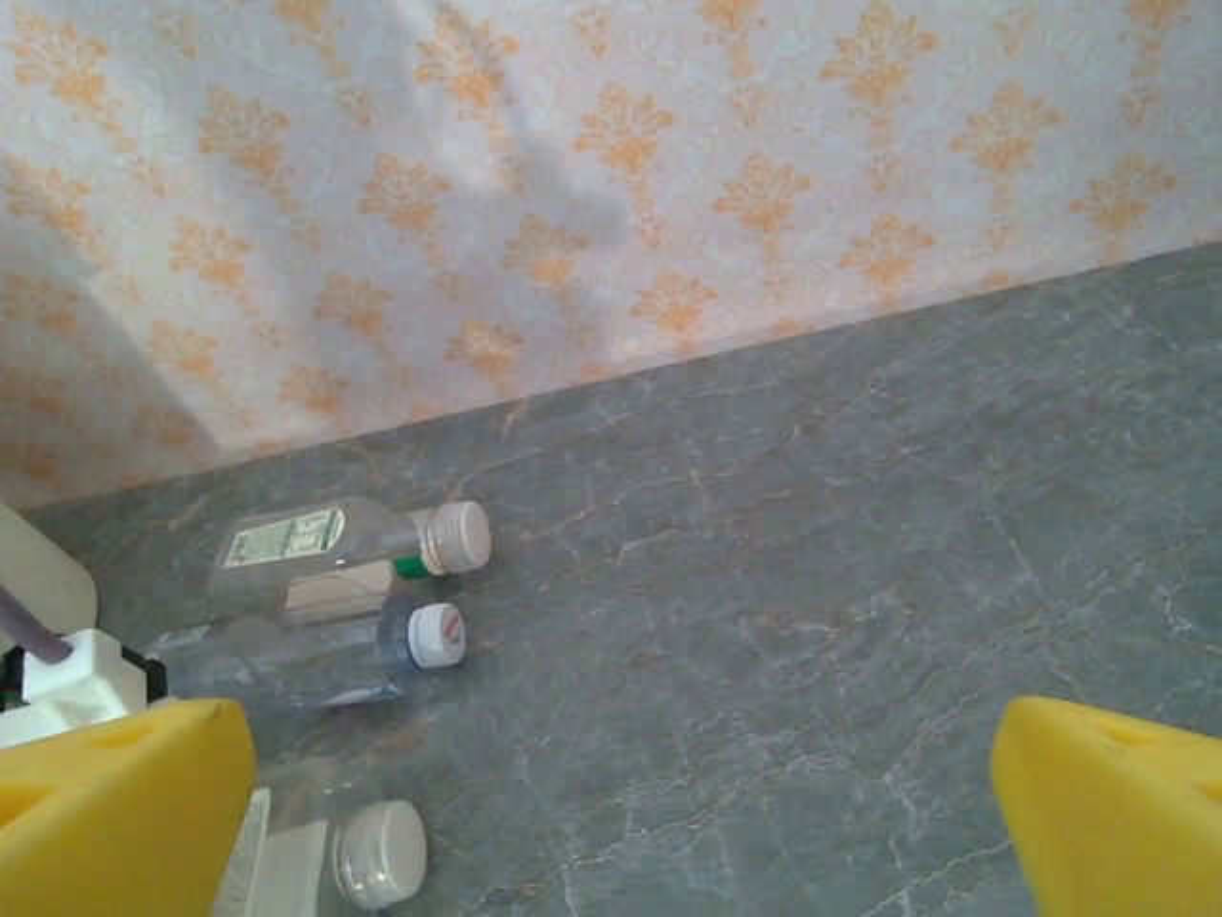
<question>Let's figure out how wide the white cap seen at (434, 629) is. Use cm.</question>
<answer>3.0 centimeters</answer>
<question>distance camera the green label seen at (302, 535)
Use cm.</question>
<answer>43.2 centimeters</answer>
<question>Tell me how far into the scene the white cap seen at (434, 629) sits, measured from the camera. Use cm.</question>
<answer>38.3 centimeters</answer>
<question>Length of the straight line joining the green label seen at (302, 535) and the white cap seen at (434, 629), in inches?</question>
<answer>4.3 inches</answer>
